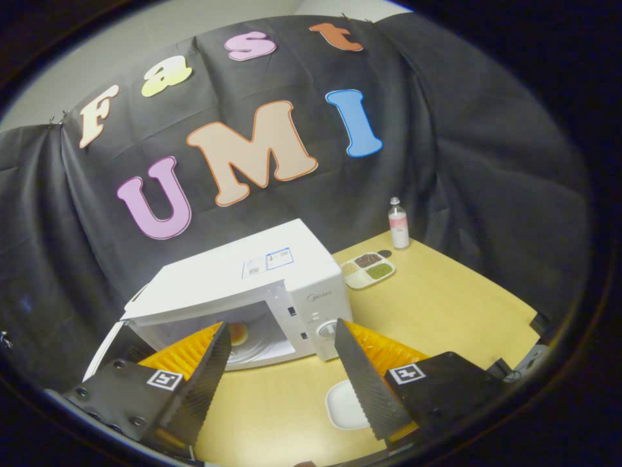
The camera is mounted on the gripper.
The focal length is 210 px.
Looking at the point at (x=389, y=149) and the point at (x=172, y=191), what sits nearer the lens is the point at (x=172, y=191).
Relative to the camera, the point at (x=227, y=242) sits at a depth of 704mm.
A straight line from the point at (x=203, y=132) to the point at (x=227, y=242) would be 462mm long.
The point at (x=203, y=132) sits 561mm from the camera.
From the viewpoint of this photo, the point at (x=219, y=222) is 676mm away.
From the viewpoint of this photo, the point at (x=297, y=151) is 671mm away.
